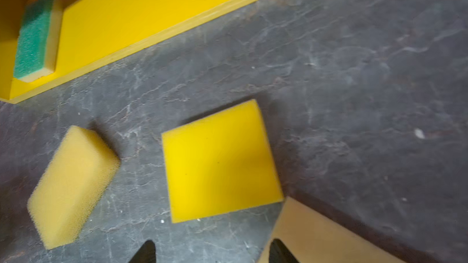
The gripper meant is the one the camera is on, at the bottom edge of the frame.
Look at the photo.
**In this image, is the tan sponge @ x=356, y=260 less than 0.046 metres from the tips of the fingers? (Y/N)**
N

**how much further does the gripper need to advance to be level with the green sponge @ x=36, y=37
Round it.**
25 centimetres from the fingertips.

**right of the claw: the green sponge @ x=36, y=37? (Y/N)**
N

